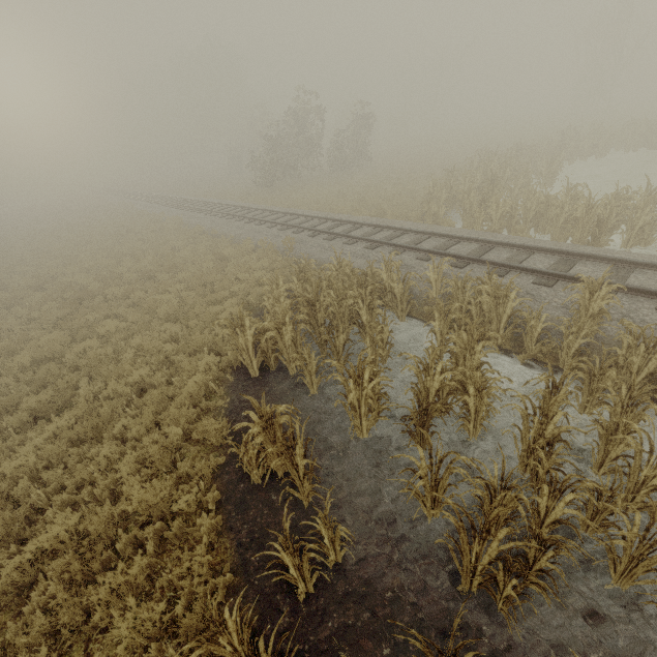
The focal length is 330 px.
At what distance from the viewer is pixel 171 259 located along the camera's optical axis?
15.5 m

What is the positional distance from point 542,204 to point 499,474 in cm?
1144

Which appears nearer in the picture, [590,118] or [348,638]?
[348,638]

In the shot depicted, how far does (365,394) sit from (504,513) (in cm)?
247

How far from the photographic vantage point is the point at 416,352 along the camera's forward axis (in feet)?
27.3

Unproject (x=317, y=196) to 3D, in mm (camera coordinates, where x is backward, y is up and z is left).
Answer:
(-24342, 9739, 829)

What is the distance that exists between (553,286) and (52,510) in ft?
38.2

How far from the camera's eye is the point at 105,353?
9.25 m

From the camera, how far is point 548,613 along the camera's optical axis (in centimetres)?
388

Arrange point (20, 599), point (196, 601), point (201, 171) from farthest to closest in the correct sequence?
point (201, 171) → point (20, 599) → point (196, 601)

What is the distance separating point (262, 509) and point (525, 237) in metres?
12.0

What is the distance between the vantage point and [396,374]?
7750 mm

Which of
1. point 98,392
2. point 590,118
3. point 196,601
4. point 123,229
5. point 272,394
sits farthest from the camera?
point 590,118

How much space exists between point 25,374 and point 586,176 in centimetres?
2900

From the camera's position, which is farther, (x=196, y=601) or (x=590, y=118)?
(x=590, y=118)

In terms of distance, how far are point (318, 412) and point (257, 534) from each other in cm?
256

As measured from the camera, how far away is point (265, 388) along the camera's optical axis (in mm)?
7927

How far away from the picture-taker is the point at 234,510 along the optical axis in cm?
546

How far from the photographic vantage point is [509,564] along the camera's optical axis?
3423 millimetres

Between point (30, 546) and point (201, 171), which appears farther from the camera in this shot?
point (201, 171)

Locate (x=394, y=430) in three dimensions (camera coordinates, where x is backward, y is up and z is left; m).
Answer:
(-6.39, -1.97, -1.28)
